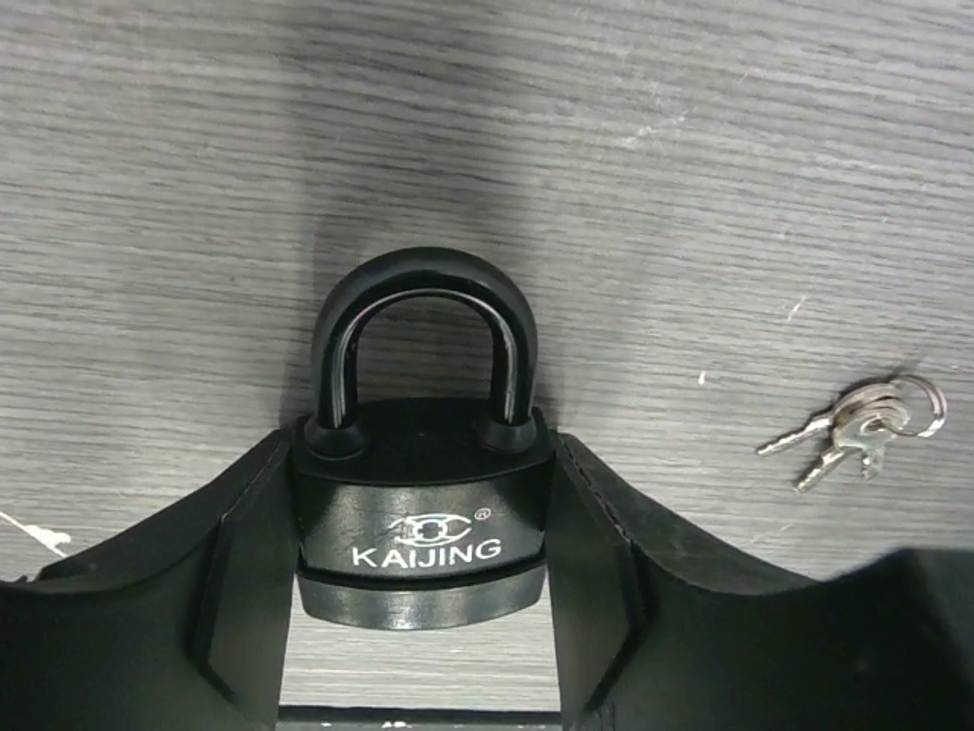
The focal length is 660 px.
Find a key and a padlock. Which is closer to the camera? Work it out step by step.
Key: at (872, 392), depth ≈ 14.6 cm
Padlock: at (419, 471), depth ≈ 12.2 cm
Compare the depths: 12.2 < 14.6
Answer: padlock
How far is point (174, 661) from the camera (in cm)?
7.1
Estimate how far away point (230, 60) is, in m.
0.098
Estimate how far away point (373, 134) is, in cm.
10.6
